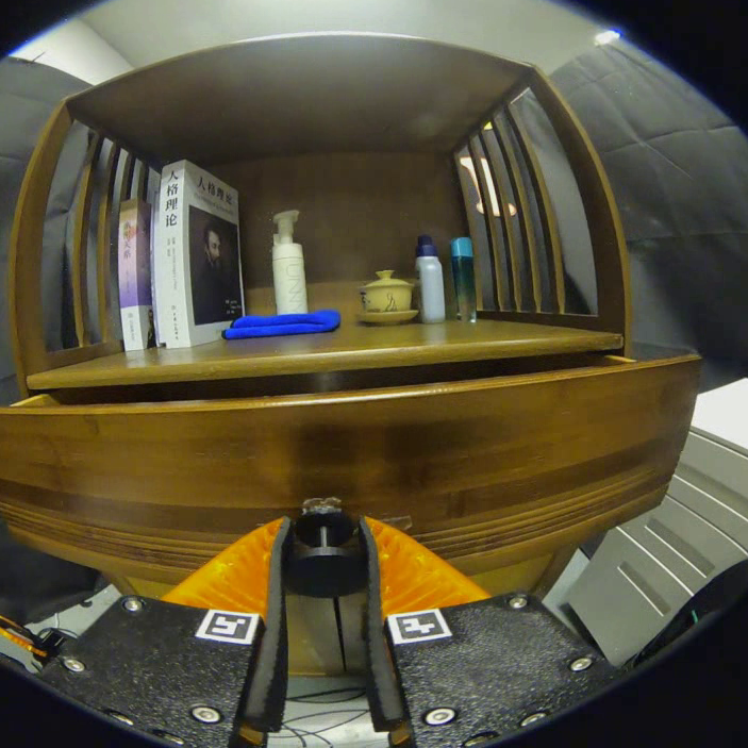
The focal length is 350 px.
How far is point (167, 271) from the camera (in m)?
0.34
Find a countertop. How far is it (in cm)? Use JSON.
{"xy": [315, 360], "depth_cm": 22.0}
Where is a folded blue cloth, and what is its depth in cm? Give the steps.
Location: (283, 325)
Opposite edges: (226, 329), (340, 320)
Size in pixels = sqrt((340 - 226)^2 + (329 - 320)^2) = 114 px
Real size: about 13.9 cm
Distance = focal length * real size / size in pixels = 350 * 13.9 / 114 = 42.7 cm
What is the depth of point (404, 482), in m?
0.14
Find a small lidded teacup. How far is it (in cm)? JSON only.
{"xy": [386, 296], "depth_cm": 42.1}
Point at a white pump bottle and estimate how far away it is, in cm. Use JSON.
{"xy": [288, 264], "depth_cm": 43.1}
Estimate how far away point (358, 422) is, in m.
0.14
